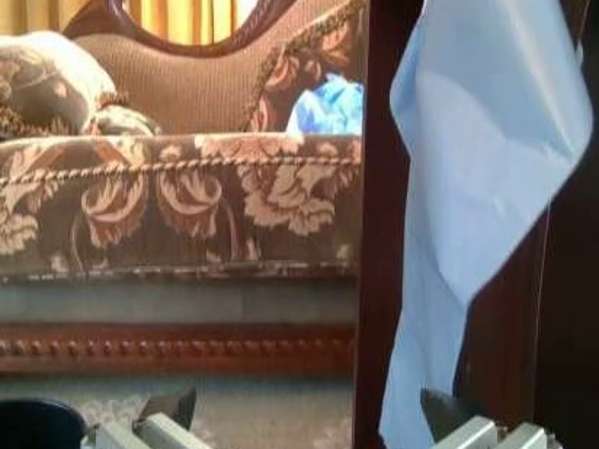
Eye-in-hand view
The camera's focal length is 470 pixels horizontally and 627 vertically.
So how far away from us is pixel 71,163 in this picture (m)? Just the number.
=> 0.954
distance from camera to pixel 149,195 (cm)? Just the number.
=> 94.9
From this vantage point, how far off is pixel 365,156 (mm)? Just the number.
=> 687
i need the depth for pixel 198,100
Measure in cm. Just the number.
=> 178.1
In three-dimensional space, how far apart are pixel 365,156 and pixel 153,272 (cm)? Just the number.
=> 49.9
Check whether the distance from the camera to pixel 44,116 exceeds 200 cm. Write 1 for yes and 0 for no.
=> 0
